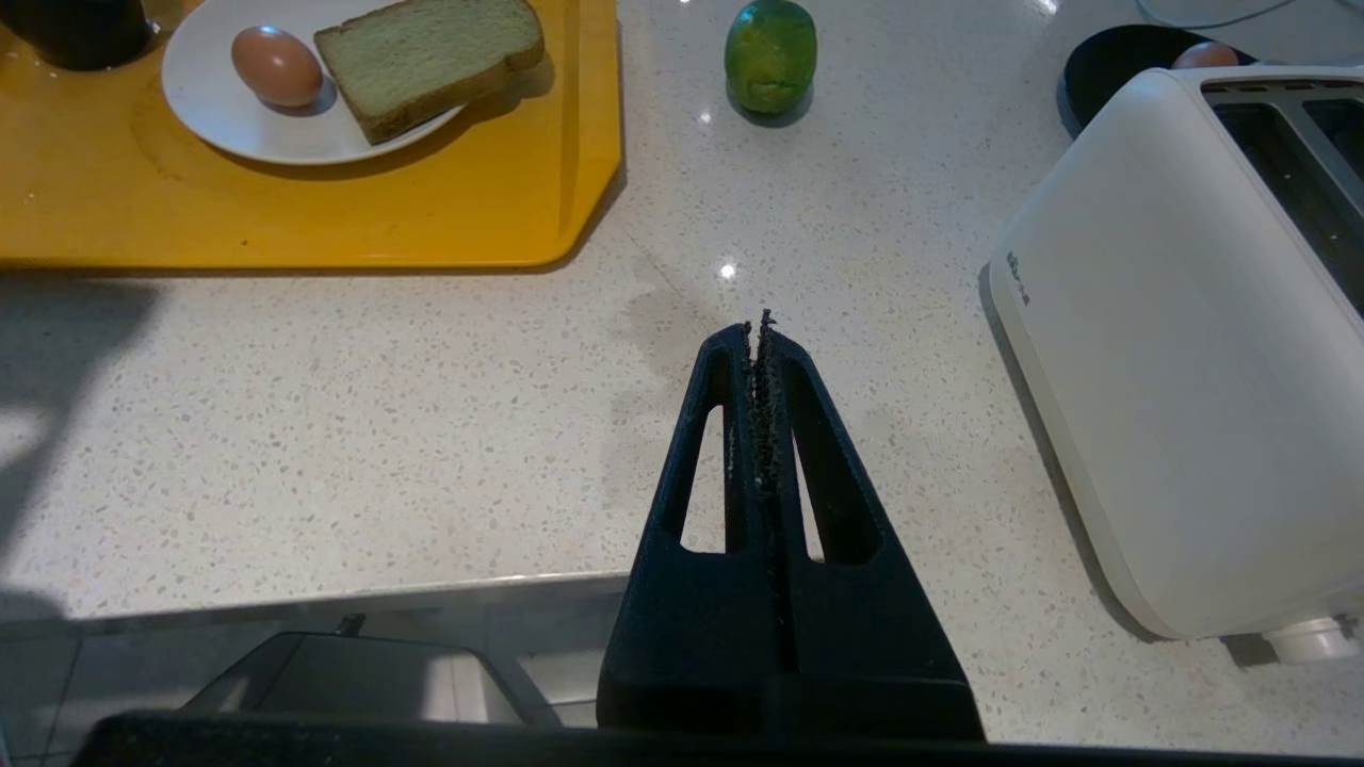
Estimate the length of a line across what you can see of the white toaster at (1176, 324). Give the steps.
Physical size ≈ 23.7 cm
Edges: (1176, 71), (1176, 637)
Apparent size = 637 − 71 = 566 px
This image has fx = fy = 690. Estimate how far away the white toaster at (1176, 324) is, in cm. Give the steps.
Distance from the camera = focal length × physical size ÷ apparent size = 690 × 23.7 ÷ 566 = 28.9 cm
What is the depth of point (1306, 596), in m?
0.248
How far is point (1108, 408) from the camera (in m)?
0.312
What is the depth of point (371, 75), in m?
0.422
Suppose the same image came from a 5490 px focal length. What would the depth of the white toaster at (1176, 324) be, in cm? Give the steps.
Distance from the camera = focal length × physical size ÷ apparent size = 5490 × 23.7 ÷ 566 = 229.9 cm
